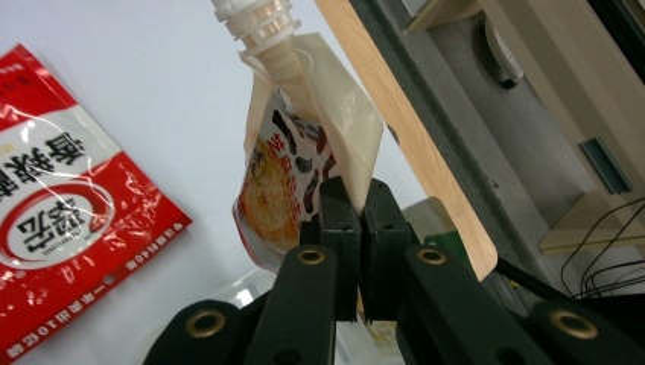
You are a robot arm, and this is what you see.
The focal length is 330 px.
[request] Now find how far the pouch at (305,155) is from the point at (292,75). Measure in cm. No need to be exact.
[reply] 3 cm
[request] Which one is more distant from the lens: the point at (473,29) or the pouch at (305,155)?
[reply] the point at (473,29)
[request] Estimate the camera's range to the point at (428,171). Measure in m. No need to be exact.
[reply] 0.50 m
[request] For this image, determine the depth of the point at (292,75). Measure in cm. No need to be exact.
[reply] 9 cm
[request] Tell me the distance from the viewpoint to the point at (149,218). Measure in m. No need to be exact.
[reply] 0.30 m
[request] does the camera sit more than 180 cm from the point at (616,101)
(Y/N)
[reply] N
